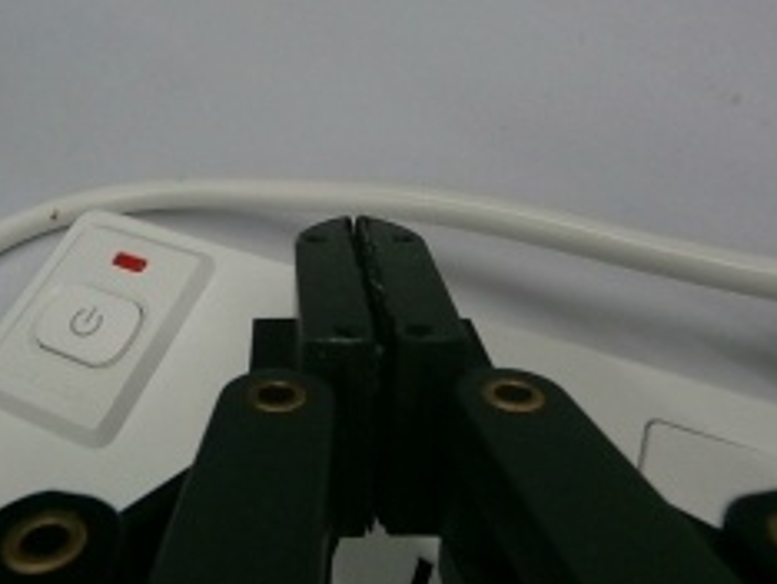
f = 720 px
What is the depth value of the small red light (cm)? A rough figure will do.

Approximately 13 cm

Please report the distance between the lens and the power button. Use cm. A rough figure will do.

Approximately 12 cm

